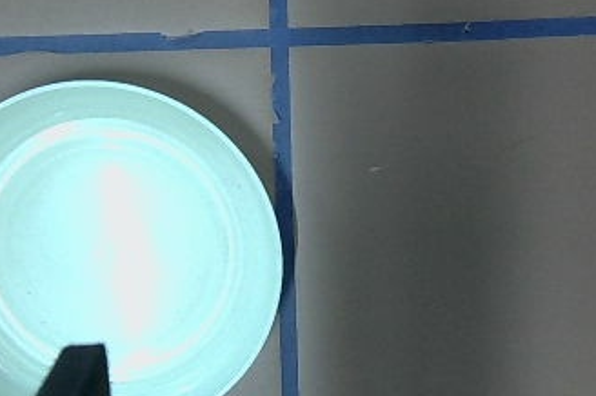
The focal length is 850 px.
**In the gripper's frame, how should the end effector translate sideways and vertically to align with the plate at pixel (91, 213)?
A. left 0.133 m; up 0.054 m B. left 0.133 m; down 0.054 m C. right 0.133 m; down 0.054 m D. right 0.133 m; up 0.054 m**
B

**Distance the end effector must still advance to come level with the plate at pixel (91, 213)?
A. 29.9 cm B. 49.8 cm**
A

